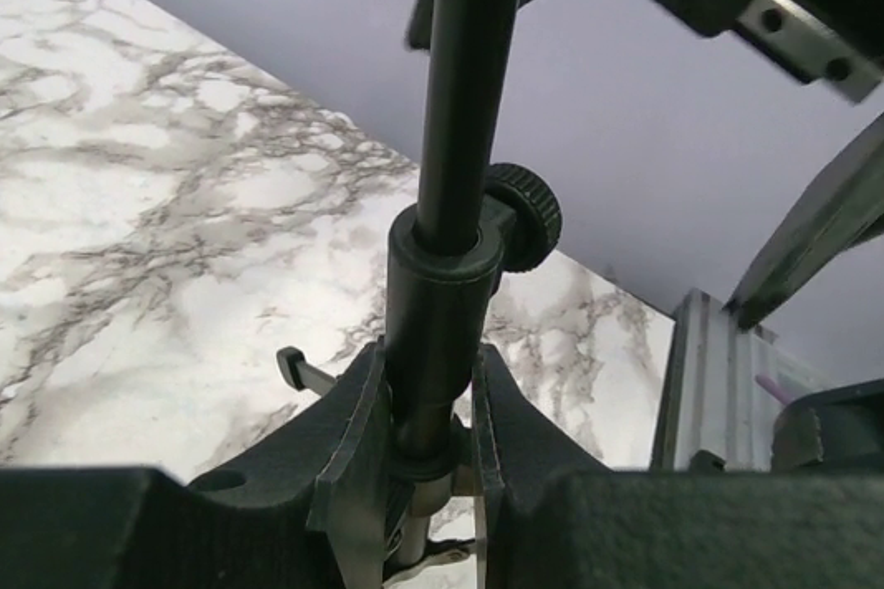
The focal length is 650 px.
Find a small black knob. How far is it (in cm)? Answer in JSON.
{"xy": [514, 184], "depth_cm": 12.0}
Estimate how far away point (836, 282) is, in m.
0.57
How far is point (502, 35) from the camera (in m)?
0.08
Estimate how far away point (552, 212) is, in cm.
12.3
